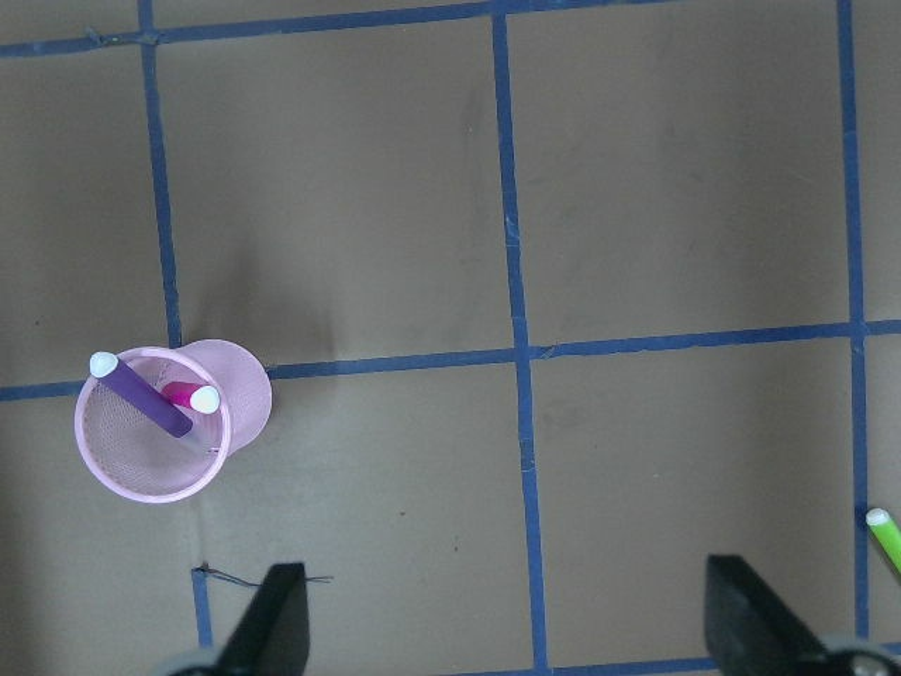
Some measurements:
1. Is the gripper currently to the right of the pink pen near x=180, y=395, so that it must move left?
yes
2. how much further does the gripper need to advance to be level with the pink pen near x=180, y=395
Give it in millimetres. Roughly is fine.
That'd be 237 mm.
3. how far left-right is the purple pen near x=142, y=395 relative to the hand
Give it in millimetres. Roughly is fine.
That's 192 mm left.
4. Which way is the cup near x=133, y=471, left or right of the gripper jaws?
For the cup near x=133, y=471, it's left.
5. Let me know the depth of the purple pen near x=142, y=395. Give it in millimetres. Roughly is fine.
The purple pen near x=142, y=395 sits about 378 mm away.
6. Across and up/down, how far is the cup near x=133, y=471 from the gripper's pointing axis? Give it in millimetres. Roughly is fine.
You'd move 206 mm left and 48 mm down.
